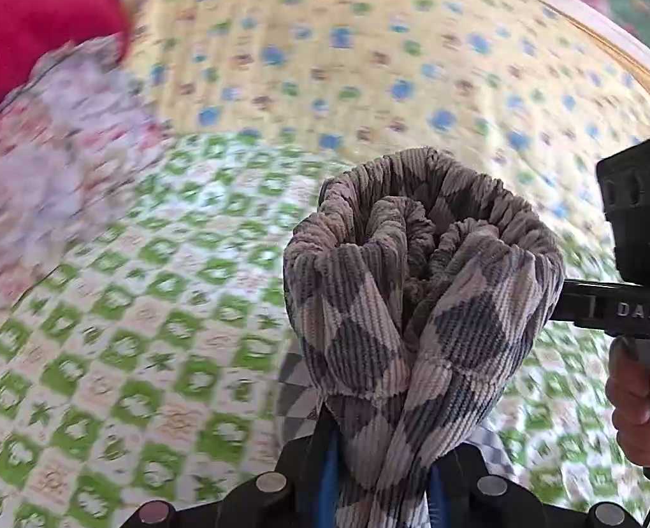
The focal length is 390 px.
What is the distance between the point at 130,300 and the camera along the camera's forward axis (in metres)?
0.369

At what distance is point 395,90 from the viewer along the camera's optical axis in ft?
1.766

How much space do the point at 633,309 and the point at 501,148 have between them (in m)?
0.498

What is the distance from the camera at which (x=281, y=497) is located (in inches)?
2.71

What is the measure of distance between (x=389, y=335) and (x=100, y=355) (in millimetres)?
320

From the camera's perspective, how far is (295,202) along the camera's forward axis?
0.560m

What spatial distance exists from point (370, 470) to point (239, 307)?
332 mm

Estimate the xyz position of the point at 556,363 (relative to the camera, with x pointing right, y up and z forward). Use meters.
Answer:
(0.304, -0.128, 0.442)

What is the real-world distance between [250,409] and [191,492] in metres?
0.091

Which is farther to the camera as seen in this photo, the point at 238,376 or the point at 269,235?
the point at 269,235

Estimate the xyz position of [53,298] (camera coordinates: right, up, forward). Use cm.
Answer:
(-28.5, -2.5, 33.6)

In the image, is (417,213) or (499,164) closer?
(417,213)

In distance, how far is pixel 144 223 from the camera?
473mm

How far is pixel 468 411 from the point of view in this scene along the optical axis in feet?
0.268

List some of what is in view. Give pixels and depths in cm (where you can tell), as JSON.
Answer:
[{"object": "pants", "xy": [422, 314]}, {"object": "yellow dotted quilt", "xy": [327, 40], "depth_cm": 51.0}]

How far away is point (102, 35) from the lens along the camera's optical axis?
0.442 meters

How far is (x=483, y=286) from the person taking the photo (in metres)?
0.081

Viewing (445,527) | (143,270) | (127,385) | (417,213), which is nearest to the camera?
(445,527)
